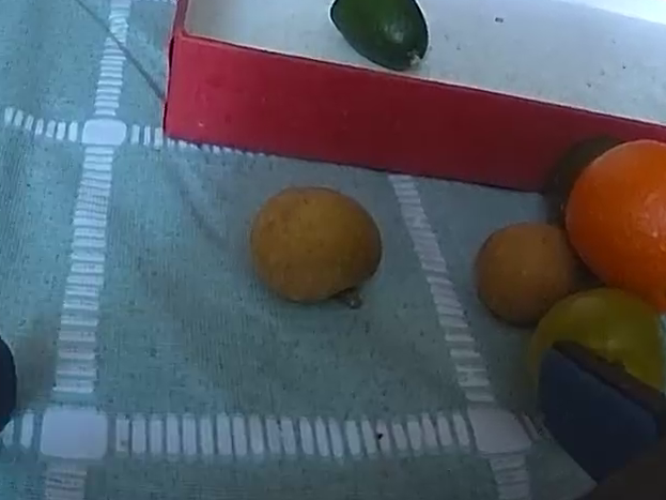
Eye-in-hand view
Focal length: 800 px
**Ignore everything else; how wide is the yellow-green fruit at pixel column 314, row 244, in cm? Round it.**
3 centimetres

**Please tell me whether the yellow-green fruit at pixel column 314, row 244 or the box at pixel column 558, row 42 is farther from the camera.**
the box

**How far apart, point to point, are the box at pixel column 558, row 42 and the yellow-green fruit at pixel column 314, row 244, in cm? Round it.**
22 centimetres

